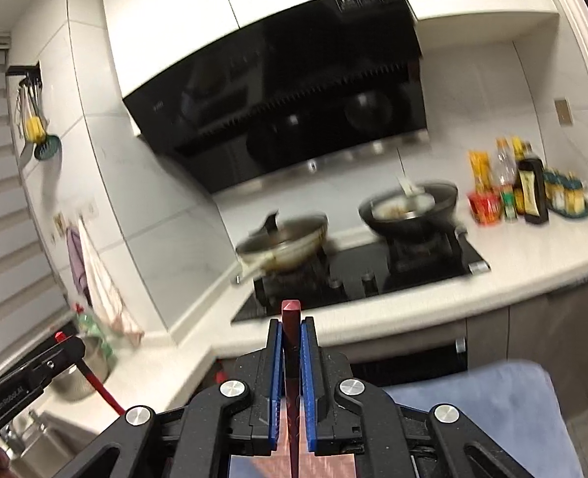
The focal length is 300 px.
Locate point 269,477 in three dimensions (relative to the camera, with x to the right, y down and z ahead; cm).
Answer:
(-3.6, 35.0, 34.7)

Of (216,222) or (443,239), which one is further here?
(216,222)

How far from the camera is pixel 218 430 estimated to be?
5.8 centimetres

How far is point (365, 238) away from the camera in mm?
1184

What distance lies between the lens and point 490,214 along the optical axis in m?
0.896

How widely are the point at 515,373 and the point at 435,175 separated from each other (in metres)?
0.842

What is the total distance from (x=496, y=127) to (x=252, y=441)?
51.15 inches

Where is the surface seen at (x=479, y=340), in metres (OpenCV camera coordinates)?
(0.469, 0.251, 0.634)

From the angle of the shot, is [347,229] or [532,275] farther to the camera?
[347,229]

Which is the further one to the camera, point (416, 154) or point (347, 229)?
point (347, 229)

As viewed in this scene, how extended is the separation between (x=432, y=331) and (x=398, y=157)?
2.263ft

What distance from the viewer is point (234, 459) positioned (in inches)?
17.72

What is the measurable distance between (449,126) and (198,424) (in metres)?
1.223

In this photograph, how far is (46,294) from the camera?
85.3 centimetres

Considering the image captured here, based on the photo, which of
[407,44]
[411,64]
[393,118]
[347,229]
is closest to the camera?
[407,44]

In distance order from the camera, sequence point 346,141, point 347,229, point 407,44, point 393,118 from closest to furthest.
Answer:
point 407,44
point 393,118
point 346,141
point 347,229

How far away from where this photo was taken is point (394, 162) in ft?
3.596

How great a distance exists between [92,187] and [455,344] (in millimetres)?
1076

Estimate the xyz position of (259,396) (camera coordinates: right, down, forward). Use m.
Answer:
(-0.009, 0.043, 0.076)

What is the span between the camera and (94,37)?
0.712 meters

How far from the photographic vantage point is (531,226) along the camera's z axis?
78.0 centimetres

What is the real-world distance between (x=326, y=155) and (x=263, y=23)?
53.4 cm

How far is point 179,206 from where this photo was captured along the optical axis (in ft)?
3.463
